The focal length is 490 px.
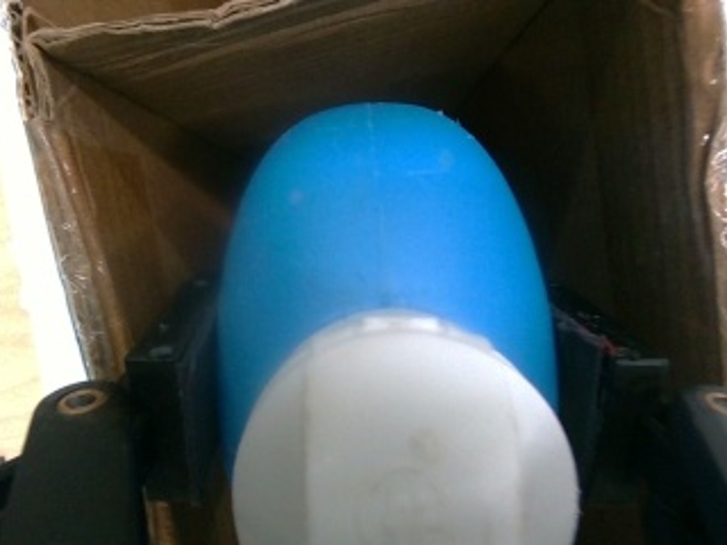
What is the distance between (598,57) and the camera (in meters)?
0.092

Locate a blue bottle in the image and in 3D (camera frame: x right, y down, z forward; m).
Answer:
(375, 228), at (0.002, -0.007, 0.077)

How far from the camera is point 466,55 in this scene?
0.121 meters

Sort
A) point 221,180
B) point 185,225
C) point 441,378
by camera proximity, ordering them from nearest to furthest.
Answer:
point 441,378
point 185,225
point 221,180

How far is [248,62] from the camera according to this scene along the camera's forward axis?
0.092 metres

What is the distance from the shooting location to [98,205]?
8.0cm

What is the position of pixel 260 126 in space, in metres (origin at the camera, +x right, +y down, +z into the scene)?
(-0.029, -0.041, 0.137)

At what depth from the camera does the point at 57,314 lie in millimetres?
245

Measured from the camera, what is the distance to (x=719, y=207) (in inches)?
2.86

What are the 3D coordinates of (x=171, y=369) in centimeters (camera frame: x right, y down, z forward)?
(-2.6, 1.3, 6.6)

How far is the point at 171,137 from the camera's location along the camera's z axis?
0.381 ft

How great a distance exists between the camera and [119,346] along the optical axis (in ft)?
0.217

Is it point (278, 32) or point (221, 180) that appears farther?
point (221, 180)

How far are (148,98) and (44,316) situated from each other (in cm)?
20.2

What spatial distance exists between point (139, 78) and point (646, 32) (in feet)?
0.277

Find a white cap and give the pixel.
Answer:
(403, 443)

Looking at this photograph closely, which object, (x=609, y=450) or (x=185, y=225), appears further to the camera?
(x=185, y=225)

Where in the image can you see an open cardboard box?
[123,228]

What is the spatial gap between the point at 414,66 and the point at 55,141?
81mm

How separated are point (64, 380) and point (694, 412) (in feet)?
0.898
